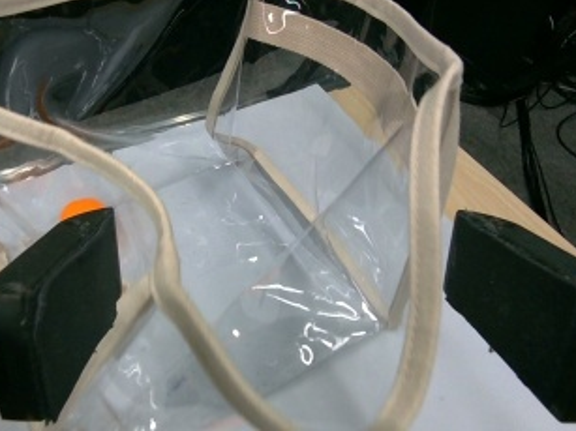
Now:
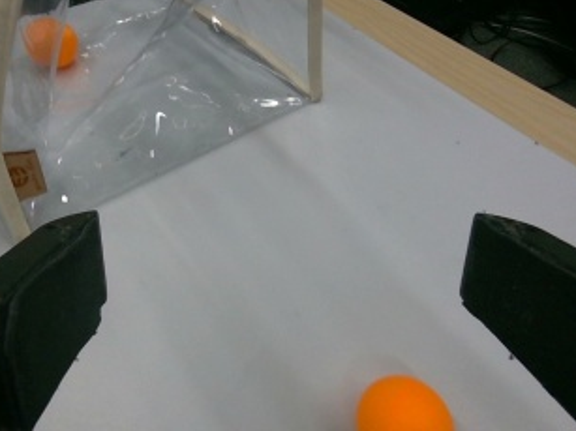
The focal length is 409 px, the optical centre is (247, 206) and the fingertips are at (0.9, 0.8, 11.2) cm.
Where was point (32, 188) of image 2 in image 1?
out of view
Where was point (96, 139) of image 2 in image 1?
[149, 359]
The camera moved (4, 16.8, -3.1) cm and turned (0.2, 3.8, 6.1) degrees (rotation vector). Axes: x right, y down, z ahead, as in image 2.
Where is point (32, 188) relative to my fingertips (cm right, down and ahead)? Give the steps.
Same point in image 1: out of view, so can't triangulate
Estimated depth: about 24.7 cm
Right of the camera = (x - centre x) * depth / focal length = (32 - 247) * 24.7 / 409 = -13.0 cm
Down from the camera = (y - centre y) * depth / focal length = (188 - 206) * 24.7 / 409 = -1.1 cm
From the fingertips = (right, down, depth) - fingertips = (-13.0, -1.1, 24.7) - (0.9, 0.8, 11.2) = (-13.9, -1.9, 13.5) cm
Would closing now pinch that exact spot? no
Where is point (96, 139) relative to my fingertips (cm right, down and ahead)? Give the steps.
Same point in image 1: (149, 359)
Lens distortion: small
Corrected for the turn = (149, 359) rotated by (-0.2, -3.8, -6.1) degrees = (137, 374)
Parallax in y = 374 - 139 = 235 px
Pixels from centre = 374 - 206 = 168 px
Depth = (focal length * move down - pixels from centre * move ahead) / parallax = (409 * 16.8 - 168 * (-3.1)) / 235 = (6871.2 - (-520.8)) / 235 = 7392 / 235 = 31.5 cm
Right of the camera = (x - centre x) * depth / focal length = (96 - 247) * 31.5 / 409 = -11.6 cm
Down from the camera = (y - centre y) * depth / focal length = (139 - 206) * 31.5 / 409 = -5.2 cm
From the fingertips = (right, down, depth) - fingertips = (-11.6, -5.2, 31.5) - (0.9, 0.8, 11.2) = (-12.5, -6.0, 20.3) cm
Would closing now pinch that exact spot? no
